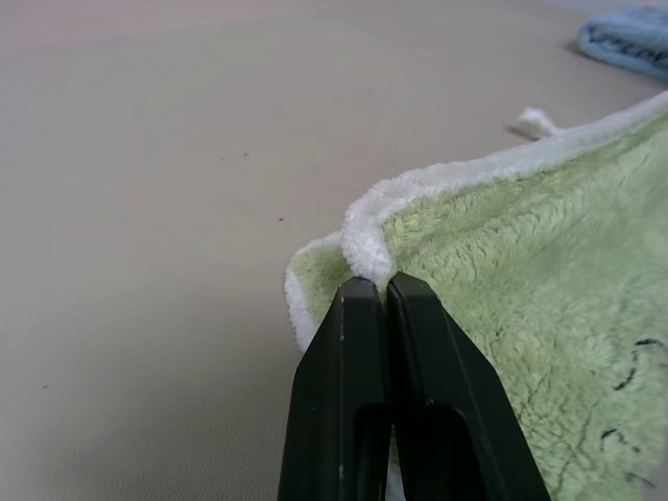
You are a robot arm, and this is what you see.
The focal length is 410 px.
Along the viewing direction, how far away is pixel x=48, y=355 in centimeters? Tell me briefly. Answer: Maybe 13.4 centimeters.
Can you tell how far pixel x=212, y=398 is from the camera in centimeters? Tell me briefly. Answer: Maybe 12.8 centimeters.
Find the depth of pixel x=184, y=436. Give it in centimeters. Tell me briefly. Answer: That's 12.0 centimeters.
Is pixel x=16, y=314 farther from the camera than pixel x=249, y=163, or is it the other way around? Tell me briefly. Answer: That would be pixel x=249, y=163.
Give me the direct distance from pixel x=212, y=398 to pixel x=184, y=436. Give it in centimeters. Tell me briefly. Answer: About 1.3 centimeters, straight-line.
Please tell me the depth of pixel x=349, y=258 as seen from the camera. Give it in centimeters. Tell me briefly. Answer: Looks like 9.4 centimeters.
